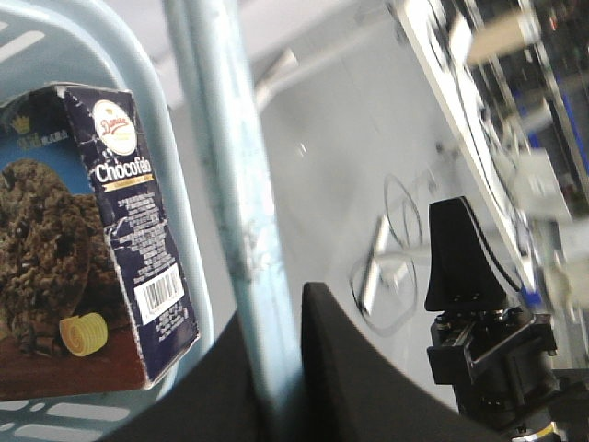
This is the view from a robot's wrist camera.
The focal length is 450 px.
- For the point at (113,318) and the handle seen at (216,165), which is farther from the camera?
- The point at (113,318)
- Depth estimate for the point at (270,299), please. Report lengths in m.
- 0.079 m
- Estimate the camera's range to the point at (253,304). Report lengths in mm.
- 78 mm
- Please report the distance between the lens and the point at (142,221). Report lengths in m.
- 0.182 m
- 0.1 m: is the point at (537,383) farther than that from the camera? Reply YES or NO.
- YES
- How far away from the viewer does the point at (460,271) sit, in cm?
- 30.5 cm
